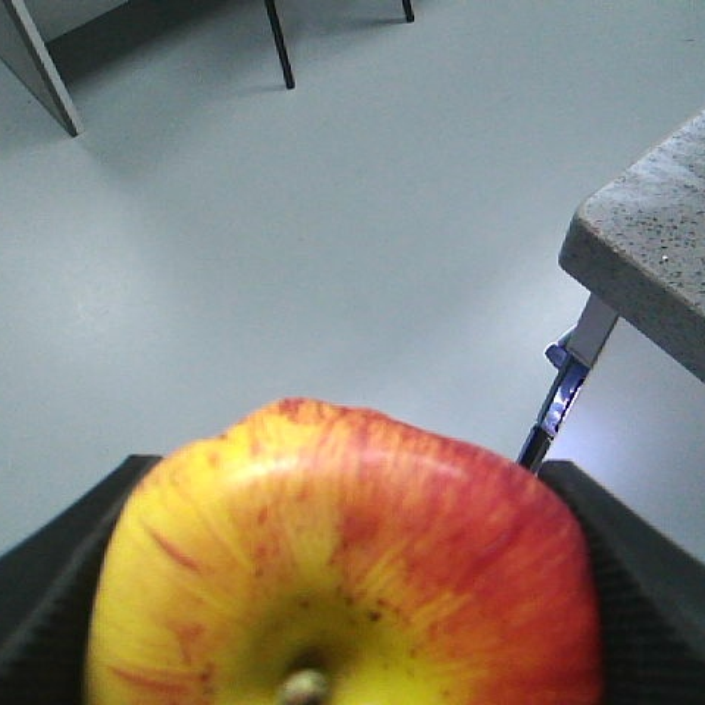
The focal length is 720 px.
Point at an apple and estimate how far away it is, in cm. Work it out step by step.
Pixel: (323, 554)
Endpoints: (106, 552), (586, 552)
Size in the image = 586 - 106 = 480 px
Actual size ≈ 5.9 cm
Depth = focal length · actual size / size in the image = 720 · 5.9 / 480 = 8.8 cm
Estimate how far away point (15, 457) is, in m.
1.22
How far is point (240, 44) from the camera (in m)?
1.72
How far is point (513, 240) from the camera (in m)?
1.42
